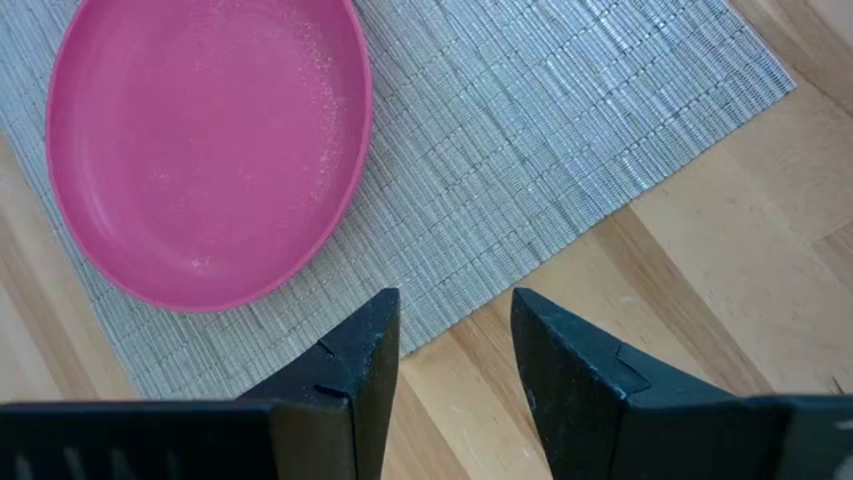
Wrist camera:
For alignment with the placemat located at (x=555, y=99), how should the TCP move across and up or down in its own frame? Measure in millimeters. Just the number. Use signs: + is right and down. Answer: 47, -46
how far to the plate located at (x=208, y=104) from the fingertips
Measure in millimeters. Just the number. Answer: 203
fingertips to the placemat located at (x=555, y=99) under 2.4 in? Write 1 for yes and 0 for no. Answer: 0
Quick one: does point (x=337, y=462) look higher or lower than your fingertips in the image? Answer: lower
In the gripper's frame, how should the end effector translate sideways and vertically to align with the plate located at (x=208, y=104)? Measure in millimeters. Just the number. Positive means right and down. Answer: -129, -41
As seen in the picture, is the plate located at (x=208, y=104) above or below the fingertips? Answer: above
